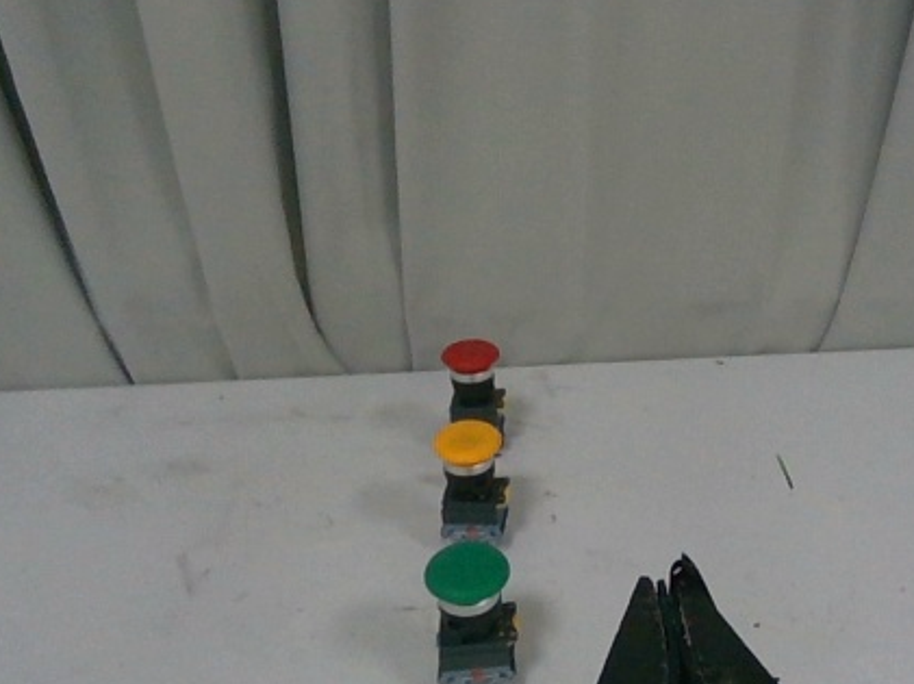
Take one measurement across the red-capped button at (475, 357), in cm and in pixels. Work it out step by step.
Real size ≈ 3.7 cm
Edge pixels: (441, 357), (498, 357)
Size in the image = 498 - 441 = 57 px
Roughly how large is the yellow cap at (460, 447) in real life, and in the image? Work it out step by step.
Real size ≈ 3.6 cm
Edge pixels: (435, 447), (500, 447)
Size in the image = 500 - 435 = 65 px
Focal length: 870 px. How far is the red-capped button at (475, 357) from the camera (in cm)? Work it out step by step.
Distance = focal length × real size / size in the image = 870 × 3.7 / 57 = 56.5 cm
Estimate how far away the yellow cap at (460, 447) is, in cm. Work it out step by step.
Distance = focal length × real size / size in the image = 870 × 3.6 / 65 = 48.2 cm
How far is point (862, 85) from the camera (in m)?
0.582
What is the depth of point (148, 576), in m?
0.502
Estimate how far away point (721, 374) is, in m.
0.683
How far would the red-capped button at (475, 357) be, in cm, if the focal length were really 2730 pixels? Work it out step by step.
Distance = focal length × real size / size in the image = 2730 × 3.7 / 57 = 177.2 cm
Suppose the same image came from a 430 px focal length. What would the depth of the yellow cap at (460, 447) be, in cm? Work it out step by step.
Distance = focal length × real size / size in the image = 430 × 3.6 / 65 = 23.8 cm
